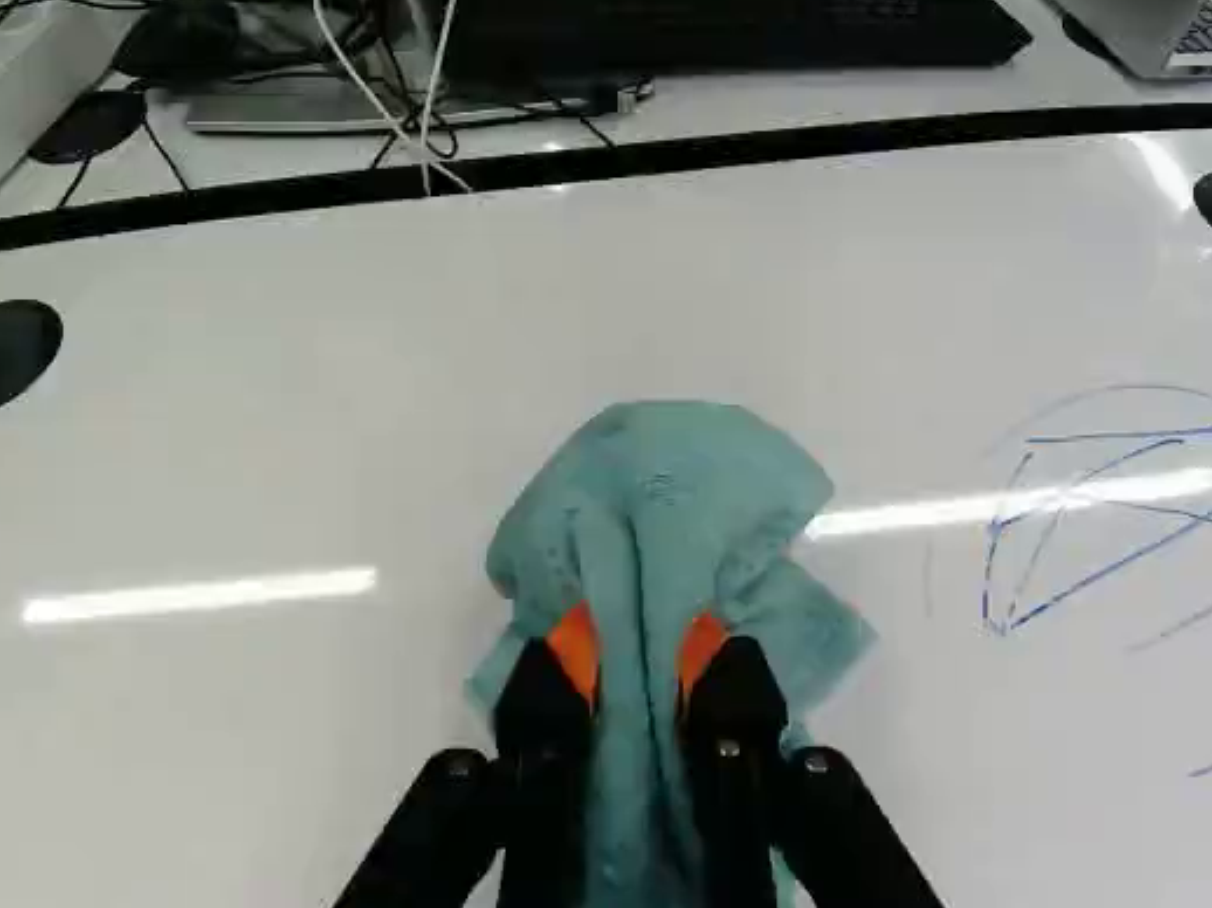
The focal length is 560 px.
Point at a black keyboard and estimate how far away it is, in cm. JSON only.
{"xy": [527, 26], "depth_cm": 39.2}
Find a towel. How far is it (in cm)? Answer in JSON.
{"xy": [668, 511], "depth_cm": 14.6}
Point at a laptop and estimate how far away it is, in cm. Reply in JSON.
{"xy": [1175, 12], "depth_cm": 38.3}
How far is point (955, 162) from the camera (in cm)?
39.4
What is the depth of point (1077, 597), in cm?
26.4
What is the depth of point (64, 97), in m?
0.401
